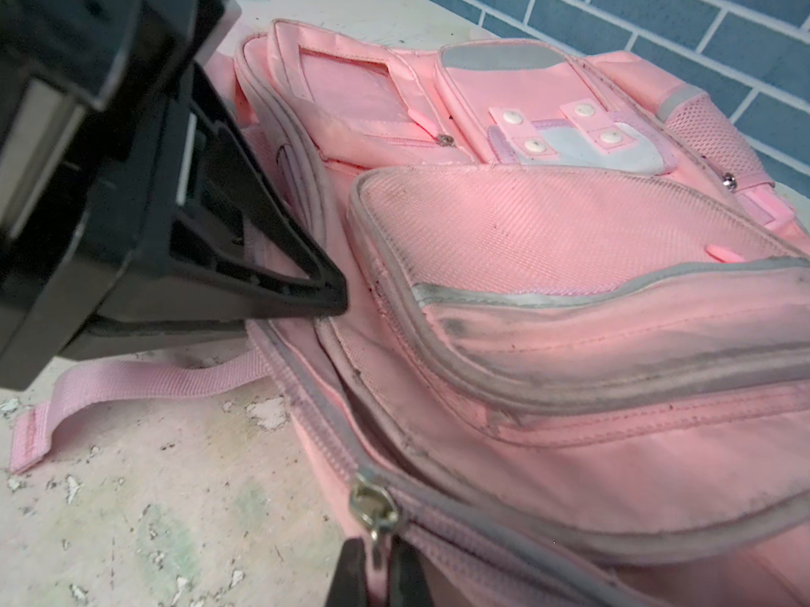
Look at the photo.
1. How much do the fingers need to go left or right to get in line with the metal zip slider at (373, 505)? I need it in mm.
1 right
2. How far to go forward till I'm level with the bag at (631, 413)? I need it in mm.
39
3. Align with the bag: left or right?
right
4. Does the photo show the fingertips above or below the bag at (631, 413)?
below
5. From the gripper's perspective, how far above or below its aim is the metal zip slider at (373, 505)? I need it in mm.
14 up
